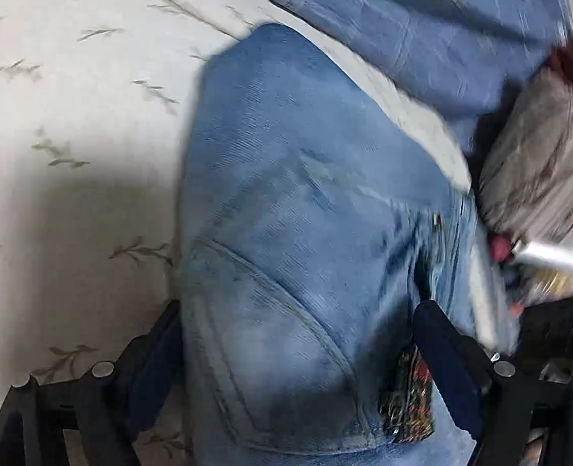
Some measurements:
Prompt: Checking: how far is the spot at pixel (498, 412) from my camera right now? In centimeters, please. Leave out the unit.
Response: 5.3

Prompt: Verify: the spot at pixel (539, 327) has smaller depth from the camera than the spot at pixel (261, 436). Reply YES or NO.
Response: NO

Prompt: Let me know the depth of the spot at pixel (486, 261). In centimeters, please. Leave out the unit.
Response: 46.9

